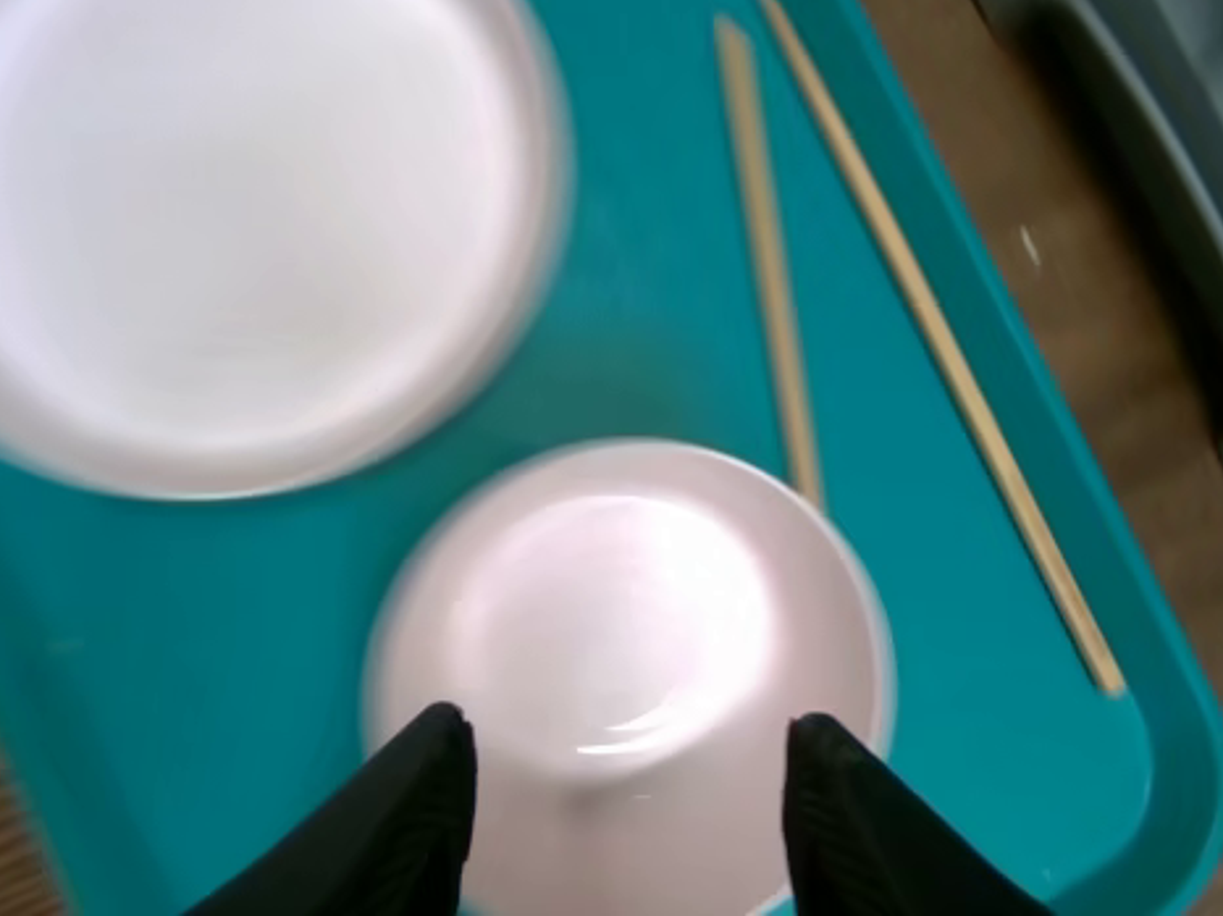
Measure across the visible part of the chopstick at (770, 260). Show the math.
Physical size ≈ 15.0 cm
Edges: (730, 23), (811, 502)
Size in pixels = √((811 - 730)² + (502 - 23)²) = 486 px
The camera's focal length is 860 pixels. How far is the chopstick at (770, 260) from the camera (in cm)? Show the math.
Distance from the camera = focal length · physical size / size in pixels = 860 · 15.0 / 486 = 26.5 cm
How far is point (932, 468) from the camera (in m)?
0.260
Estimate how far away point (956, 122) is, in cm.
27.3
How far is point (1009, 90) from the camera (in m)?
0.275
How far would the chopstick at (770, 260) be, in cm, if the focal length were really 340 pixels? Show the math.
Distance from the camera = focal length · physical size / size in pixels = 340 · 15.0 / 486 = 10.5 cm
